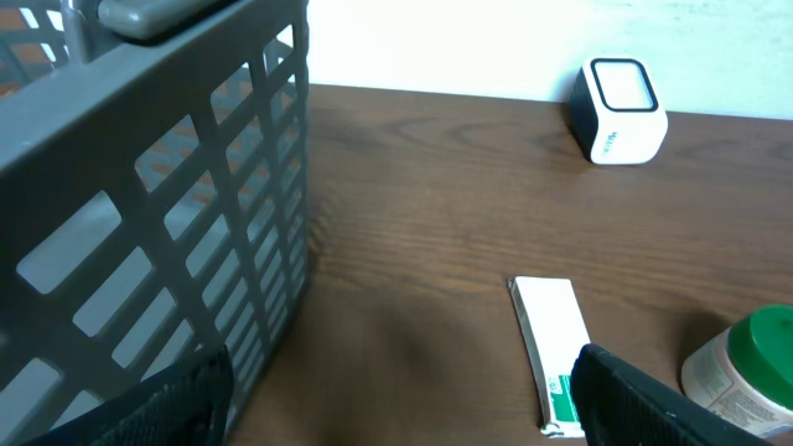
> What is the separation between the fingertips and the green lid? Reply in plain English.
approx 28.7 cm
